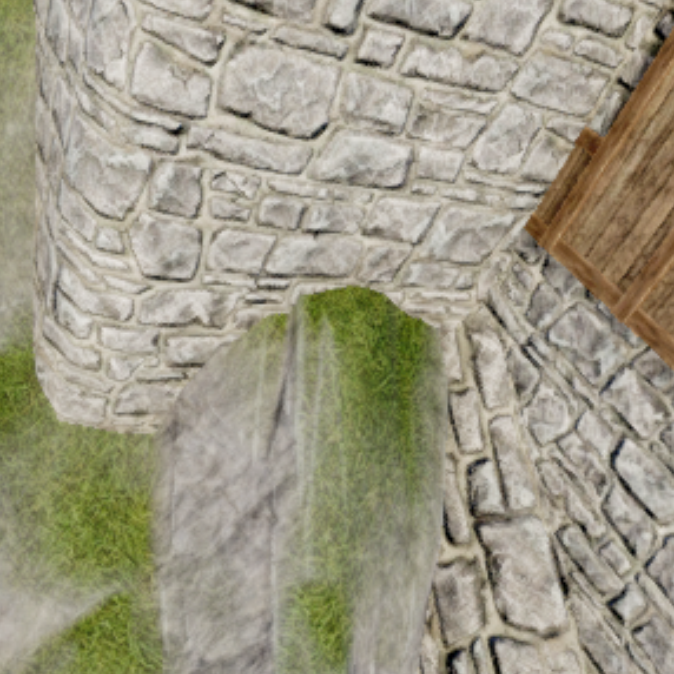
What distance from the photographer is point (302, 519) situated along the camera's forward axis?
20.1 feet

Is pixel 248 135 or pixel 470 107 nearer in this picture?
pixel 248 135

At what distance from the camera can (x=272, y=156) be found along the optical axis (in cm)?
568

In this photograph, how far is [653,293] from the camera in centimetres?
631

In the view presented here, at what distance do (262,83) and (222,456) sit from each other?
10.3 ft

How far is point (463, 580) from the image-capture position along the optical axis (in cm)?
745

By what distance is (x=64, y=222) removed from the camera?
5.87m

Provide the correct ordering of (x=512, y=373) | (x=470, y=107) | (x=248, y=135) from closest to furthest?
(x=248, y=135) < (x=470, y=107) < (x=512, y=373)

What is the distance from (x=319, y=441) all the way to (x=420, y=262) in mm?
1965

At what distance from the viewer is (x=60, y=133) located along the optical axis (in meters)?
5.96

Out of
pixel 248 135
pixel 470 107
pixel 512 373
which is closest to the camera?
pixel 248 135

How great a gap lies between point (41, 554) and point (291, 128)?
13.9 ft

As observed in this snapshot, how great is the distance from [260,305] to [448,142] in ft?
6.64

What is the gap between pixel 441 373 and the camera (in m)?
7.74

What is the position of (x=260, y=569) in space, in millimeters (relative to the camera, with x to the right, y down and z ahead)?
(-671, 1966, 6184)

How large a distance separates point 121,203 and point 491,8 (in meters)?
2.99

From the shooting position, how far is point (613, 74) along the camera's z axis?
262 inches

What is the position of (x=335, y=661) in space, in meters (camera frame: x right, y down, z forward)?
(-0.04, 2.64, 5.99)

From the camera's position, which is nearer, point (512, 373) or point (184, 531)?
point (184, 531)

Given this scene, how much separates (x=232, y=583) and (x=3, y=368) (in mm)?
2861

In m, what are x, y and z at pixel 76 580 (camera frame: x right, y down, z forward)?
(-2.36, 2.20, 6.39)

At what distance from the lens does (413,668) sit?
23.5 ft

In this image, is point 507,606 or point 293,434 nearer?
point 293,434
